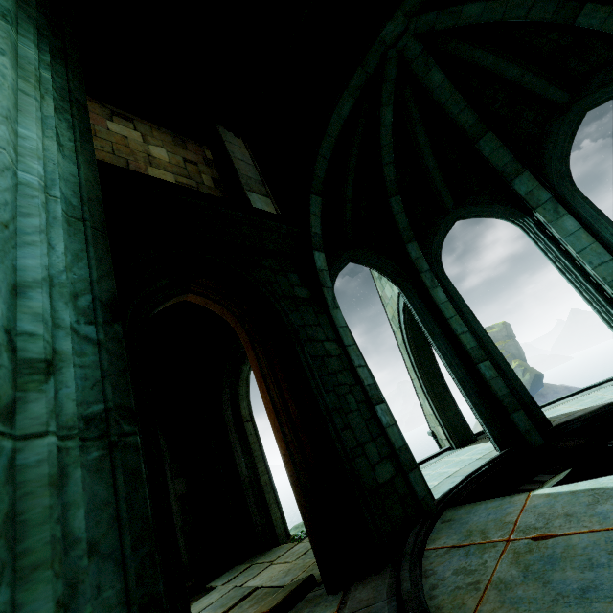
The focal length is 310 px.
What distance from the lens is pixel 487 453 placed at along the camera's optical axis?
291 inches

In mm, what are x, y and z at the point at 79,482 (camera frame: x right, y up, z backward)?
(-384, -297, -518)

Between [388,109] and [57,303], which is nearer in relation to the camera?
[57,303]

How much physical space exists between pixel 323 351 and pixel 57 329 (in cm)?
519

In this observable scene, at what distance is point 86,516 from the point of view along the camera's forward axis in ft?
1.73

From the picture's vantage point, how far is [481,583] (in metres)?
2.96

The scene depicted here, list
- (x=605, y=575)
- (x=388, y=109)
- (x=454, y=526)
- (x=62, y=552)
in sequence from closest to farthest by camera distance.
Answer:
(x=62, y=552), (x=605, y=575), (x=454, y=526), (x=388, y=109)

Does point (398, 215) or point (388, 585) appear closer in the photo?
point (388, 585)

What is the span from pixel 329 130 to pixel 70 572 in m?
7.53

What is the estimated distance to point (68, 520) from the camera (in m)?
0.48

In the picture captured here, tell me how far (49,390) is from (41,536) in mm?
216

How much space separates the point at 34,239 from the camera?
65 centimetres

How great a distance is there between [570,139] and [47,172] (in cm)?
990

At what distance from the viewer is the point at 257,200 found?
6250 mm

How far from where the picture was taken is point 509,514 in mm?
4070

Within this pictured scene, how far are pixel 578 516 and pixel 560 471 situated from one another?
3181 millimetres

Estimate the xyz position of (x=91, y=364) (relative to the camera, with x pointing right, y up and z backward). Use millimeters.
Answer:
(-478, -129, -682)

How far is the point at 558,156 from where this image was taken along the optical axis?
23.8 feet

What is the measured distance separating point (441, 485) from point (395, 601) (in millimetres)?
3942

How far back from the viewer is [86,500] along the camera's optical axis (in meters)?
0.54

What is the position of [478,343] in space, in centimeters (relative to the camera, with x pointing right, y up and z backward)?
(423, -91, -754)

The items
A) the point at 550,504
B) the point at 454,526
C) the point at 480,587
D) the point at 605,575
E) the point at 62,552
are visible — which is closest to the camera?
the point at 62,552
